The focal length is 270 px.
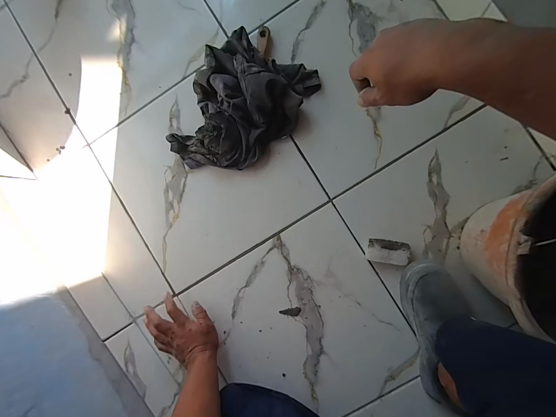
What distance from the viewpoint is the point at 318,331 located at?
0.567 metres

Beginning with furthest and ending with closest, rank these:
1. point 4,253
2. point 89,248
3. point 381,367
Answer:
point 89,248
point 381,367
point 4,253

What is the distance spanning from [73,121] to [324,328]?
2.395ft

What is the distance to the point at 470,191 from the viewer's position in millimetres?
554

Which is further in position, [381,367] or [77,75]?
[77,75]

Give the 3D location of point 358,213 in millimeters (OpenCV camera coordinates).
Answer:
(171, 11, 566)

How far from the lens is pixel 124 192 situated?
609 millimetres

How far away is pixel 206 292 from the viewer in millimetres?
594

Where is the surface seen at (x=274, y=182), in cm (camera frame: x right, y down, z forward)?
(-0.8, -5.6, 57.9)

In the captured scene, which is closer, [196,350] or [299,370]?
[196,350]

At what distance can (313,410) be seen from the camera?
56.6cm

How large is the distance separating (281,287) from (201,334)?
0.603 feet

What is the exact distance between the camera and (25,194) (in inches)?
22.05

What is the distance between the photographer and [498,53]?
0.673ft

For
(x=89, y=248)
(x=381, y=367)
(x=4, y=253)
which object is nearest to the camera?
(x=4, y=253)

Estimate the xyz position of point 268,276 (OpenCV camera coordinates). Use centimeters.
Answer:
(-2.2, 14.7, 58.0)

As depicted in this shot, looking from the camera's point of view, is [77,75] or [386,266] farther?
[77,75]

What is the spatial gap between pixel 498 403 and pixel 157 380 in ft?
1.918

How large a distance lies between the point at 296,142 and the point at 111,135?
0.422m

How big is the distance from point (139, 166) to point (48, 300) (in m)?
0.307

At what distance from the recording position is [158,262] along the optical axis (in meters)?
0.601

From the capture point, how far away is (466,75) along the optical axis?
0.228m

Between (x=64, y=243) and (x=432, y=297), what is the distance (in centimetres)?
75.9
